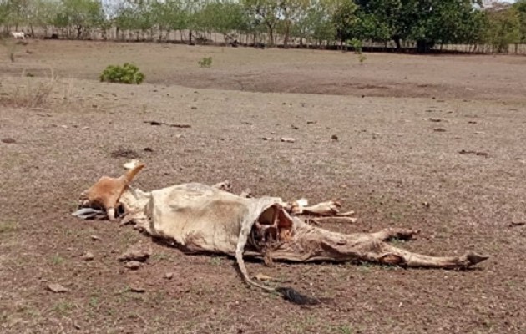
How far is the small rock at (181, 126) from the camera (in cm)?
1131.2
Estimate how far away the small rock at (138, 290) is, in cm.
413.3
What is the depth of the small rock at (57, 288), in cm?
410.7
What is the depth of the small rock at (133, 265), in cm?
450.4
